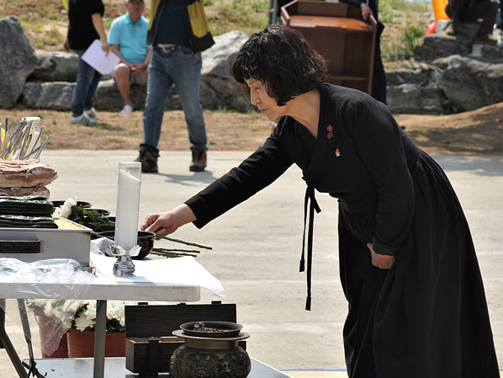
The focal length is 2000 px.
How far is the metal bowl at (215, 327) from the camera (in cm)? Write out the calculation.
Edge pixels: (179, 327), (241, 328)
True span ~ 17.2 cm
Span in the image = sqrt((241 - 179)**2 + (328 - 327)**2) = 62 px
Distance from the camera = focal length * true span / span in the image = 2000 * 17.2 / 62 = 554.8 cm
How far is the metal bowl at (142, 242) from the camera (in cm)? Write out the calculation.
Edge pixels: (98, 234), (155, 236)
True span ~ 16.3 cm
Span in the image = sqrt((155 - 98)**2 + (236 - 234)**2) = 57 px
Distance from the camera = focal length * true span / span in the image = 2000 * 16.3 / 57 = 571.9 cm
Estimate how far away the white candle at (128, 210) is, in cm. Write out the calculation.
Edge pixels: (130, 162), (125, 249)
True span ~ 23.3 cm
Span in the image = sqrt((130 - 125)**2 + (249 - 162)**2) = 87 px
Distance from the camera = focal length * true span / span in the image = 2000 * 23.3 / 87 = 535.6 cm
